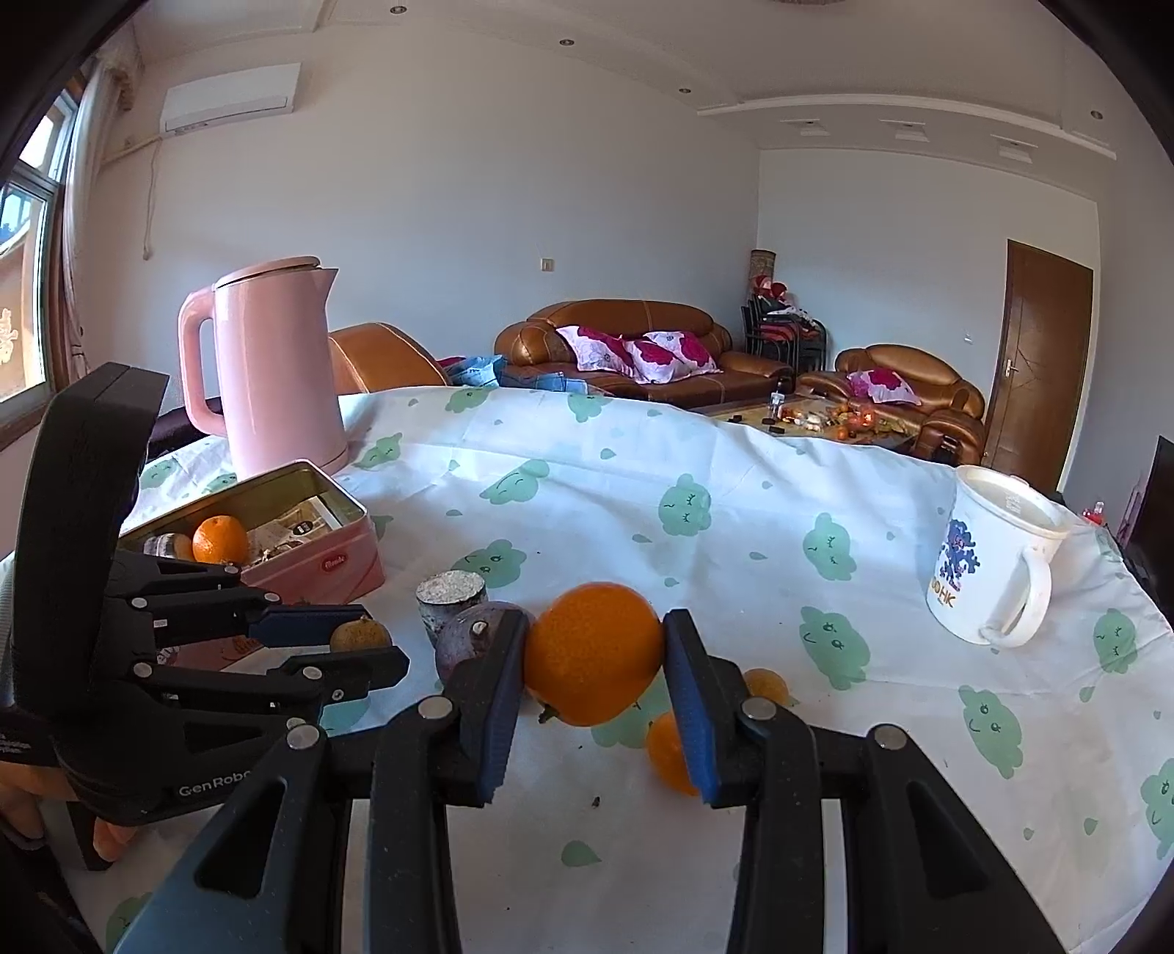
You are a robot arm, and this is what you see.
In this frame rotated by 180 degrees, is the large orange near x=596, y=647 to the left or right of the pink kettle near x=266, y=310?
left
Drag the pink kettle near x=266, y=310 horizontally toward the nearest side edge of the frame. Which of its sides is at the back, left or right?
right
If depth keying removed only the more distant of the large orange near x=596, y=647 and the pink kettle near x=266, y=310, would the pink kettle near x=266, y=310 disappear from the picture?
yes
